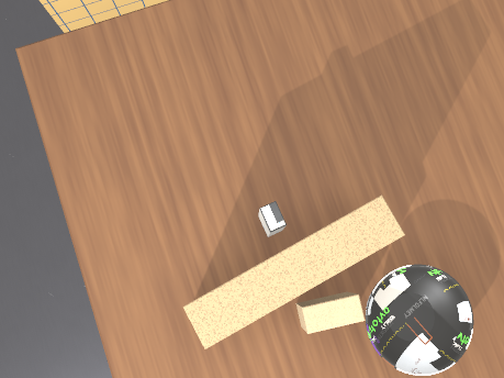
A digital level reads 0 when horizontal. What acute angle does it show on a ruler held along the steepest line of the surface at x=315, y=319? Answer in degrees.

0 deg

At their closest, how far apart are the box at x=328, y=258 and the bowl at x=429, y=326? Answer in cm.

2.6 centimetres

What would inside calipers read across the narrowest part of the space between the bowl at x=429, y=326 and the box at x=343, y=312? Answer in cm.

0.7 centimetres

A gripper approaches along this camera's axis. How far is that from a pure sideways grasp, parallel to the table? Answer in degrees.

83 deg

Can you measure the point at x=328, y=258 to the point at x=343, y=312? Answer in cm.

5.4 centimetres

